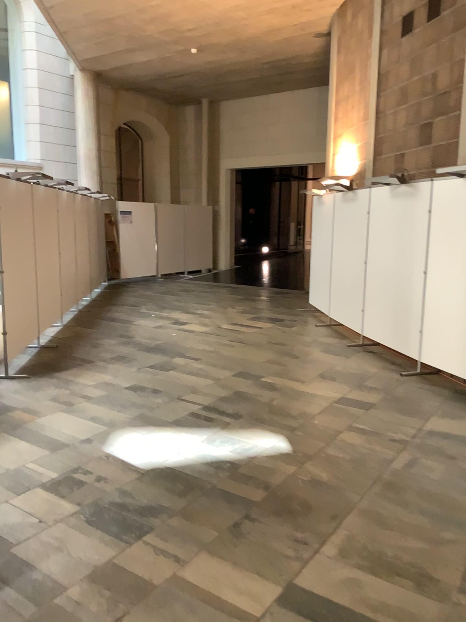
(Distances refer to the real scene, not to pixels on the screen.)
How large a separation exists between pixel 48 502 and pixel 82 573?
26.4 inches

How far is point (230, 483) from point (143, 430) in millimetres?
991

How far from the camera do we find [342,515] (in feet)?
9.12

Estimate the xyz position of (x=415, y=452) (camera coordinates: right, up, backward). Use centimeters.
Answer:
(125, -101, -354)

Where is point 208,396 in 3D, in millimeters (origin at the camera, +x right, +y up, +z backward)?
(-206, -810, -4559)

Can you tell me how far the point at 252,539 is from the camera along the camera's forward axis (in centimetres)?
256

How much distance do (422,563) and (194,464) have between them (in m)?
1.49

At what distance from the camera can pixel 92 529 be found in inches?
103

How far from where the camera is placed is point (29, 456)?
11.2 feet

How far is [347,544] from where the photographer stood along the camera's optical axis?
2.53 meters

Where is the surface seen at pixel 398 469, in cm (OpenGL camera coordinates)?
(106, -105, -330)

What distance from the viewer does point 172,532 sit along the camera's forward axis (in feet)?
8.56

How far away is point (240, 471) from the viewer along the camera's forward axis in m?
3.27

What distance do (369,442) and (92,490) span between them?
6.27 ft

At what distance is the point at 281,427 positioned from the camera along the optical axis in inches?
154

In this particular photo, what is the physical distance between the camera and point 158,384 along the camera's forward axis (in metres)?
4.82
